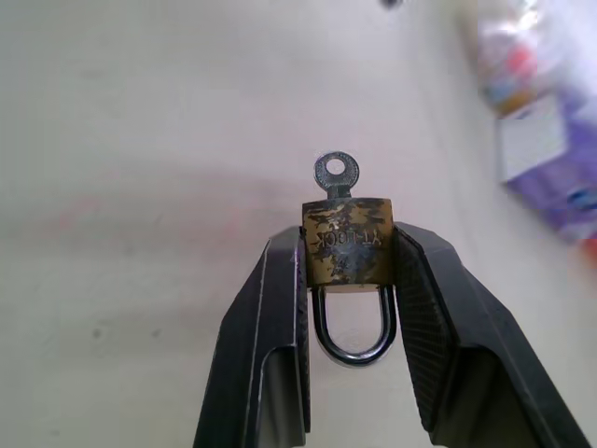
* **farther item, pixel [441, 298] vs pixel [171, 287]:** pixel [171, 287]
* **farther of pixel [287, 304] and the brass padlock at [348, 243]:** the brass padlock at [348, 243]
* **pixel [106, 306] depth estimate:** 11.2 centimetres
